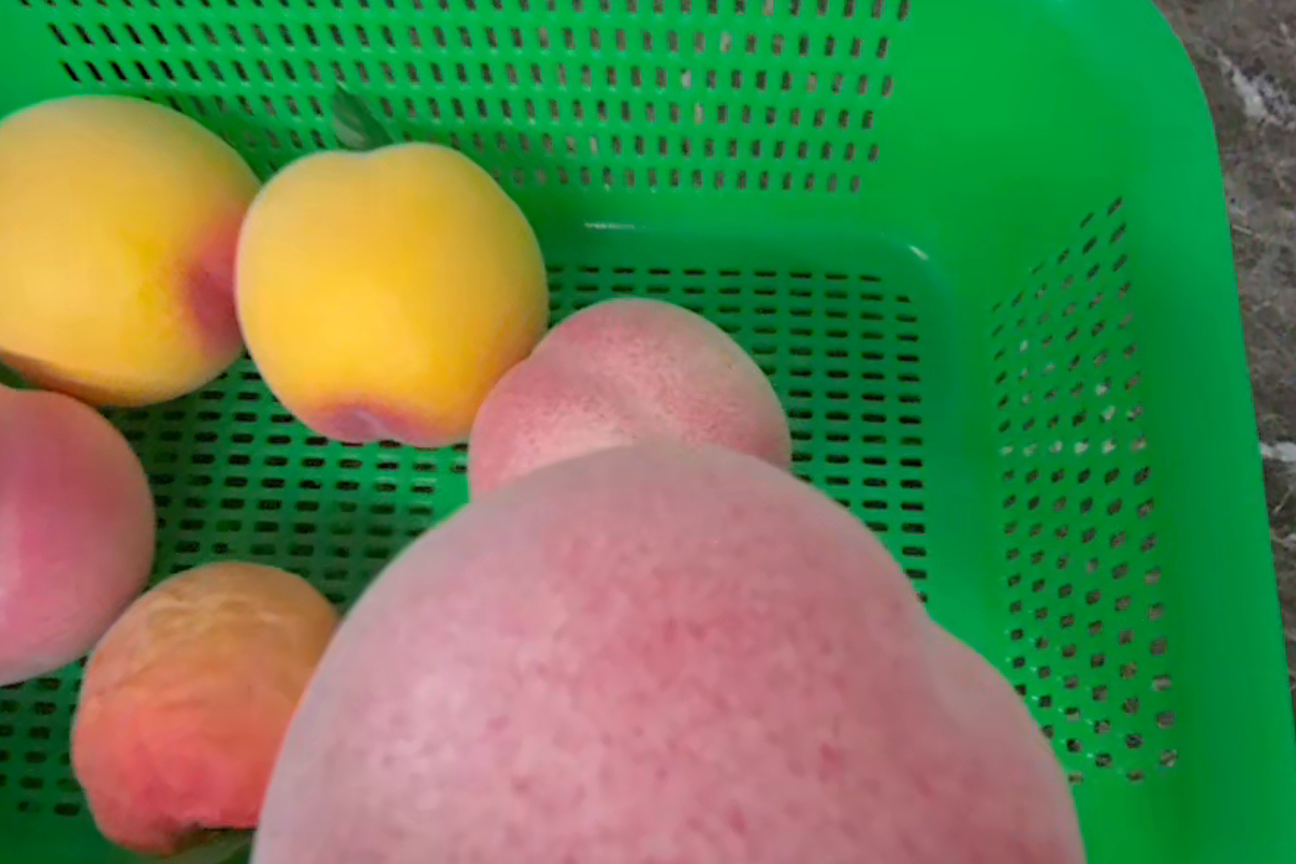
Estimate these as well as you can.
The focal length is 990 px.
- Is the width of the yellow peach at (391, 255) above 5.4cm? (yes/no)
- Yes
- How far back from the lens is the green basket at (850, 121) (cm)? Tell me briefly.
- Around 29cm.
